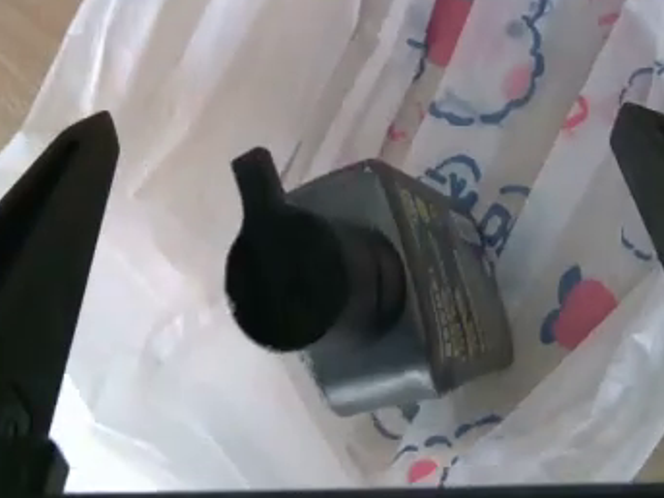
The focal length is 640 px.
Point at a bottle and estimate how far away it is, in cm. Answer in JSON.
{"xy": [361, 283], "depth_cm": 13.3}
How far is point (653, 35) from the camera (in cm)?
23.3
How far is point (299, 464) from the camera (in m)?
0.198
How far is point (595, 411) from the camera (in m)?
0.195
